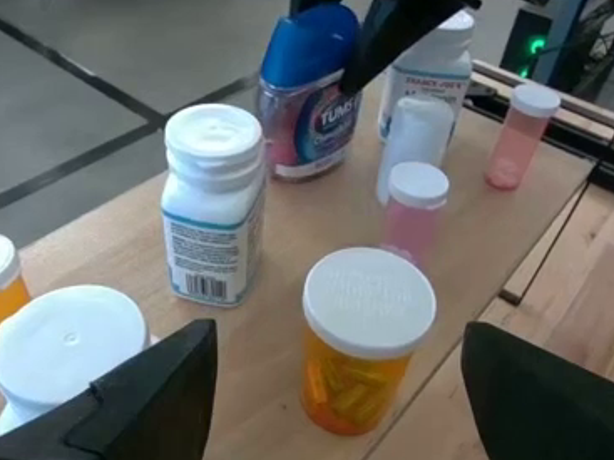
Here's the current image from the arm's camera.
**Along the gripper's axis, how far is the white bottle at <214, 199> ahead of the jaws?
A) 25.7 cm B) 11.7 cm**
B

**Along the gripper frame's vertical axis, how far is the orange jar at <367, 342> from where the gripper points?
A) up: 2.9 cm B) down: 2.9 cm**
B

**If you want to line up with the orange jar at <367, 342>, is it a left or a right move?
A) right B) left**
A

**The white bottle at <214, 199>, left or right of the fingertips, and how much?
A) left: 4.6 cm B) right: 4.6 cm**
A

